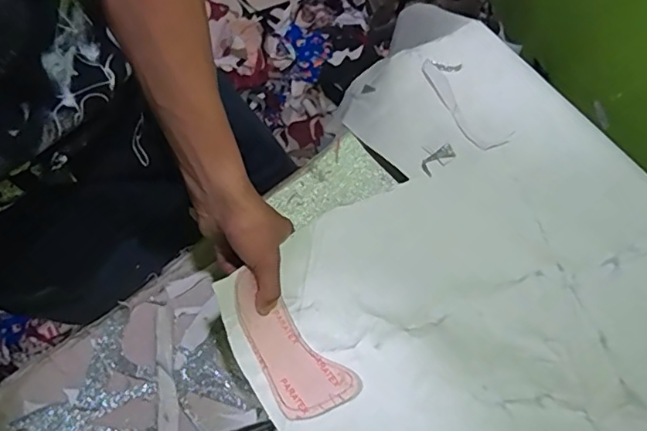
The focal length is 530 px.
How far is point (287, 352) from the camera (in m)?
0.485
